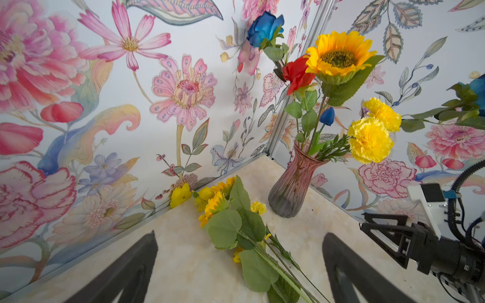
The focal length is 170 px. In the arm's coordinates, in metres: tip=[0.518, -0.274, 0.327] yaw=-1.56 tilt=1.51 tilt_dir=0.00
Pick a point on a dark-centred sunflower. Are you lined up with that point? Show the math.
Dark-centred sunflower: pixel (338, 56)
Going straight down, the gripper lands: below the image
Error right in the image: about 0.121 m
Error up in the image: about 0.218 m
Image right, in the arm's axes = (cos(yaw), sin(yaw)) = (cos(-1.56), sin(-1.56)) = (0.011, -1.000)
Image up, in the arm's axes = (-sin(yaw), cos(yaw)) = (1.000, 0.011)
Move = error right * image right + error up * image up = 0.121 * (0.011, -1.000) + 0.218 * (1.000, 0.011) = (0.219, -0.119) m
Goal = tip + move = (0.518, -0.274) + (0.219, -0.119) = (0.737, -0.393) m
Distance to move = sqrt(0.219^2 + (-0.119)^2) = 0.249 m
Lined up (within 0.02 m)? 0.249 >= 0.02, so no
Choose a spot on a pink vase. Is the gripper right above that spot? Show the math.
Pink vase: pixel (294, 188)
Going straight down, the gripper lands: below the image
Error right in the image: about 0.208 m
Error up in the image: about 0.305 m
Image right, in the arm's axes = (cos(yaw), sin(yaw)) = (cos(-1.56), sin(-1.56)) = (0.011, -1.000)
Image up, in the arm's axes = (-sin(yaw), cos(yaw)) = (1.000, 0.011)
Move = error right * image right + error up * image up = 0.208 * (0.011, -1.000) + 0.305 * (1.000, 0.011) = (0.307, -0.205) m
Goal = tip + move = (0.518, -0.274) + (0.307, -0.205) = (0.825, -0.479) m
Distance to move = sqrt(0.307^2 + (-0.205)^2) = 0.369 m
Lined up (within 0.02 m)? 0.369 >= 0.02, so no
